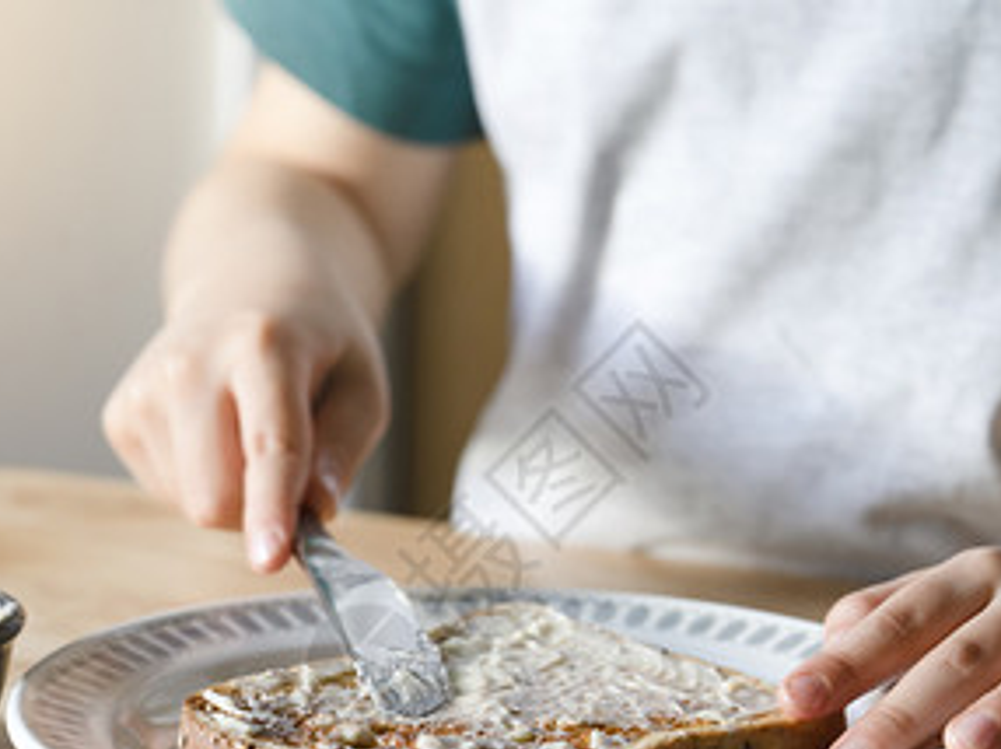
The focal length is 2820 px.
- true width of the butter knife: 1.9 cm
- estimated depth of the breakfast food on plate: 63.5 cm
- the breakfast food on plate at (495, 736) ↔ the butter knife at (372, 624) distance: 7.1 cm
